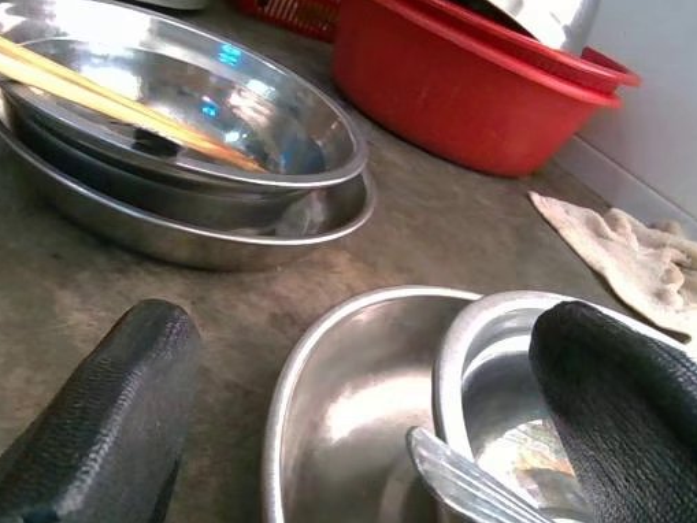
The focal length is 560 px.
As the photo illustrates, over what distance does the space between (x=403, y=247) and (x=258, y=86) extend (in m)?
0.11

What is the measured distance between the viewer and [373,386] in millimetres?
179

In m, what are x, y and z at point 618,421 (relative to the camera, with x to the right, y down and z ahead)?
(0.037, 0.022, 0.078)

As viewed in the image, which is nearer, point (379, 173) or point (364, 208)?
point (364, 208)

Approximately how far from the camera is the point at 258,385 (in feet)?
0.57

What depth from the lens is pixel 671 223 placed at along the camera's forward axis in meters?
0.51

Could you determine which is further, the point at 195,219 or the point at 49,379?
the point at 195,219

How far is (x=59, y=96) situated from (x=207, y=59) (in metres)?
0.11

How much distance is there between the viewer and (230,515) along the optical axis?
134mm

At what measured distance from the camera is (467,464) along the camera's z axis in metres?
0.11

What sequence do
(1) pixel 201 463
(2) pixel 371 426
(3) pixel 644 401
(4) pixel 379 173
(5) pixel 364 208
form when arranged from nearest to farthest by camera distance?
1. (3) pixel 644 401
2. (1) pixel 201 463
3. (2) pixel 371 426
4. (5) pixel 364 208
5. (4) pixel 379 173

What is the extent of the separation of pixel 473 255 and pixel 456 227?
3.1cm

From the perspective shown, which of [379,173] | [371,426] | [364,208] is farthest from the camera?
[379,173]

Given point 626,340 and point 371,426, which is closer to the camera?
point 626,340

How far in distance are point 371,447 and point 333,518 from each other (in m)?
0.03

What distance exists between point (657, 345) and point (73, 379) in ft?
0.26

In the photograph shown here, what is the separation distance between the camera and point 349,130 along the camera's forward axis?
0.25m

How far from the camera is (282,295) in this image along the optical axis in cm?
21.7

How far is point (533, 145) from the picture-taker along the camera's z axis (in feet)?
1.49

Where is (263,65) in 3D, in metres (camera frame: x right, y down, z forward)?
(-0.041, -0.095, 0.269)

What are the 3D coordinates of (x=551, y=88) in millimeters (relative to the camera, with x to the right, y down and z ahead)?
(141, -121, 398)

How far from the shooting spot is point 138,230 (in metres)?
0.18

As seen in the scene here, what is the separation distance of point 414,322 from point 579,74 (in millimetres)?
296
